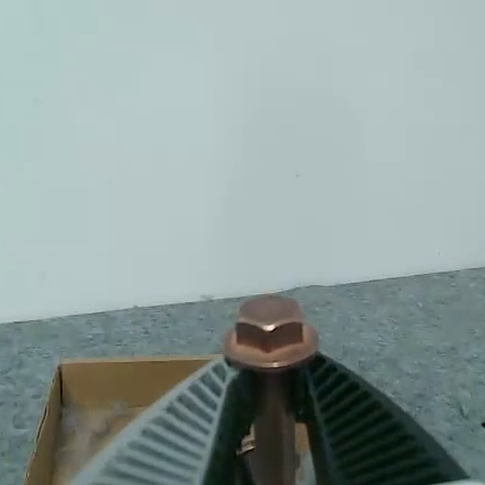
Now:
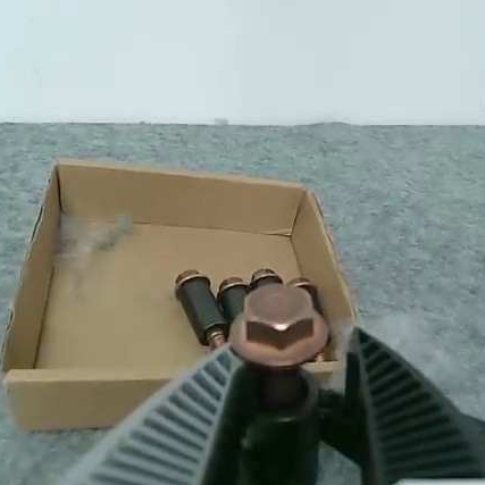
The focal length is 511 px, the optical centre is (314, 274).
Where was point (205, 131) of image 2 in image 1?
[192, 308]
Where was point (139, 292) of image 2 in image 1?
hidden
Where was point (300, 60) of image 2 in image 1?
[273, 238]
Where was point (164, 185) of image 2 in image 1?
[155, 369]
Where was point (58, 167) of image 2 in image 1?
[61, 367]
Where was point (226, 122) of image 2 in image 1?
[211, 297]
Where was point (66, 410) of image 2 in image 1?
out of view
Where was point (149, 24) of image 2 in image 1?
[141, 226]
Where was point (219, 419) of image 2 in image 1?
on the gripper
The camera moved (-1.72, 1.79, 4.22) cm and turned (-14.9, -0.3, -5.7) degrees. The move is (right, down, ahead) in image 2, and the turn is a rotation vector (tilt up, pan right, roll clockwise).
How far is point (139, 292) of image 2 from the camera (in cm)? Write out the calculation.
In image 1: hidden, so can't triangulate
Depth: about 31.2 cm
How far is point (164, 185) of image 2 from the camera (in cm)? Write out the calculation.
In image 1: (155, 369)
Lens distortion: small
With the camera's turn undone = (155, 369) rotated by (14.9, 0.3, 5.7) degrees = (158, 219)
Parallax in y = 219 - 185 = 34 px
Pixels from centre = 219 - 274 = -55 px
Depth = (focal length * move down - pixels from centre * move ahead) / parallax = (511 * 1.79 - (-55) * 4.22) / 34 = (914.69 - (-232.1)) / 34 = 1146.79 / 34 = 33.7 cm
